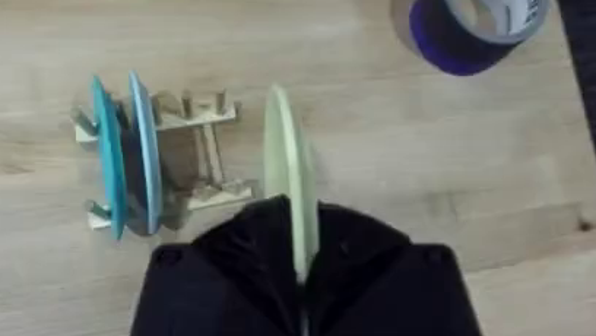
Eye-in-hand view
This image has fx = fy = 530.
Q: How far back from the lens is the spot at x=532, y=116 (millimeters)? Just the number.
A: 508
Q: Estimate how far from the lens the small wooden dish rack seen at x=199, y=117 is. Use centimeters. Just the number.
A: 43.9
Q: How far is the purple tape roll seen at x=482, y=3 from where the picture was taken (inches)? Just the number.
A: 20.3
